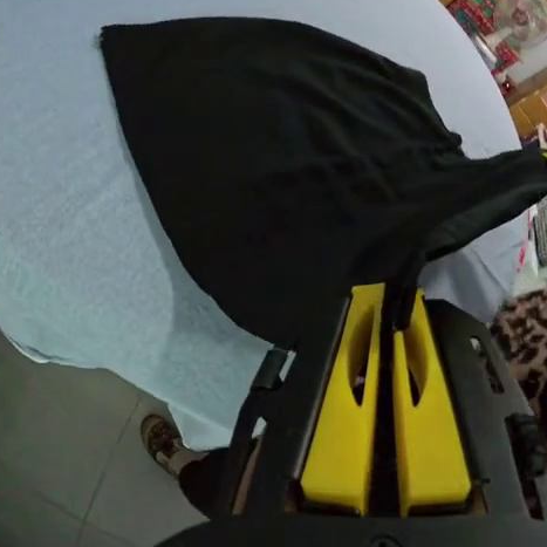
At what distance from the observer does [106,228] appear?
27.1 centimetres

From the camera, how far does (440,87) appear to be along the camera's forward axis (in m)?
0.593

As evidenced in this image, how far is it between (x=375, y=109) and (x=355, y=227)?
0.209m

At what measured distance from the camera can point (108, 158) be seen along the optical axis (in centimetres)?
28.5

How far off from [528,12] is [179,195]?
304.8 cm

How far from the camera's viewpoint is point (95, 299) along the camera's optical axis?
255 millimetres

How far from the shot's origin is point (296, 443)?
69mm

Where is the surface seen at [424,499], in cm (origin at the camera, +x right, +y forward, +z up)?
(2.7, 5.1, -4.5)

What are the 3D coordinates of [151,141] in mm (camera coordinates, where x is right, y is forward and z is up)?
(-122, 304, 123)

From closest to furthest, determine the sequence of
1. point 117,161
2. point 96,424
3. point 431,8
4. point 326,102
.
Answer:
point 117,161, point 326,102, point 431,8, point 96,424

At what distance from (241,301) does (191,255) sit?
60 mm

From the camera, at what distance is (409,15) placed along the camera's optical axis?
0.650m

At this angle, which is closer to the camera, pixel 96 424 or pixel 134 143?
pixel 134 143

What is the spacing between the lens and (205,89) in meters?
0.339

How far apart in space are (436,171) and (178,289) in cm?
41.8

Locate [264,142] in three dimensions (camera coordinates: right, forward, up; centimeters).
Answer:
(-1.5, 34.3, 13.7)

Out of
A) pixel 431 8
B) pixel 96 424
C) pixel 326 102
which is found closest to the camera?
pixel 326 102

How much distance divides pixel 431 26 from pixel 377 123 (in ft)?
1.941

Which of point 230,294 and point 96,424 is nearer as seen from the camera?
point 230,294

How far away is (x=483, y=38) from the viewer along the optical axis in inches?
82.19

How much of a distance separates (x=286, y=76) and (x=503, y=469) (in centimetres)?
44.8

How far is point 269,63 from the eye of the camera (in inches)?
15.15
